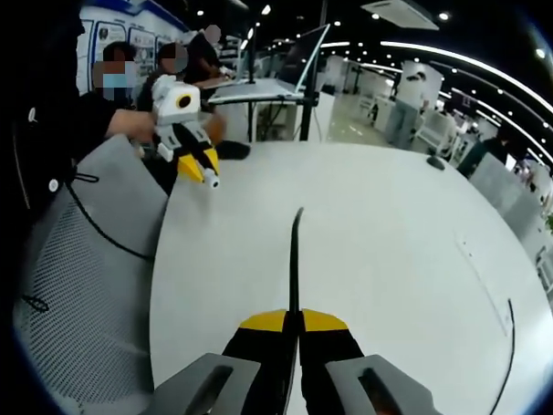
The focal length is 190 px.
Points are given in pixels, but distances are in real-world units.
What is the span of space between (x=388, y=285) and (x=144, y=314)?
0.340 meters

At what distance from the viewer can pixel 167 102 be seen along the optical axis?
0.222 metres

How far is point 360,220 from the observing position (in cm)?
32.7

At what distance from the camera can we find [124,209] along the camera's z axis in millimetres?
225

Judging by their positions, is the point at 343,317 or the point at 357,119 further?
the point at 357,119

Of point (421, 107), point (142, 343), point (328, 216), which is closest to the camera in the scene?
point (142, 343)

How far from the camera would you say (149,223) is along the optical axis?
0.273 meters

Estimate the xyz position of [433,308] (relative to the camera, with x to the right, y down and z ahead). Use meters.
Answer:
(0.236, 0.150, 0.188)

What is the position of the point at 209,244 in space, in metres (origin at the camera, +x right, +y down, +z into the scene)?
(-0.098, 0.054, 0.267)

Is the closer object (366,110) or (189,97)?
(189,97)

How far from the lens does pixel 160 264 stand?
0.231m

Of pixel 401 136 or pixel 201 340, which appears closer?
pixel 201 340

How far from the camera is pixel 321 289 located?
224 millimetres

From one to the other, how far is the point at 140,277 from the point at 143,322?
0.064 m

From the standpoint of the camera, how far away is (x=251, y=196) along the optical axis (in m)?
0.356

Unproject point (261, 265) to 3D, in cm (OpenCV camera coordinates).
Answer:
(-2.0, 7.7, 24.7)

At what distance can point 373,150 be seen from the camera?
1.998 feet

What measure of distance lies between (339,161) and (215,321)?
469 mm

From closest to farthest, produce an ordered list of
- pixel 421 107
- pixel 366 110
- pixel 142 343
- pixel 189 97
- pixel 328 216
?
pixel 142 343 → pixel 189 97 → pixel 328 216 → pixel 421 107 → pixel 366 110

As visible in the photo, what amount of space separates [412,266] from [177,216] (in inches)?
15.95

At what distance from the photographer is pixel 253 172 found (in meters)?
0.419

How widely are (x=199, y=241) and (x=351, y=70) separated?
5.903 m

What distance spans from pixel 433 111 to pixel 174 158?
10.091 ft
